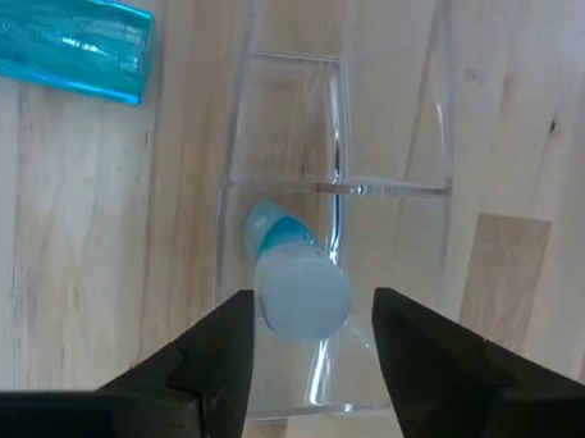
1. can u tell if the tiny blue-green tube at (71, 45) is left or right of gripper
left
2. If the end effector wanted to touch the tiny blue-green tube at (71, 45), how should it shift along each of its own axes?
left by 8.6 cm / up by 6.9 cm / forward by 6.5 cm
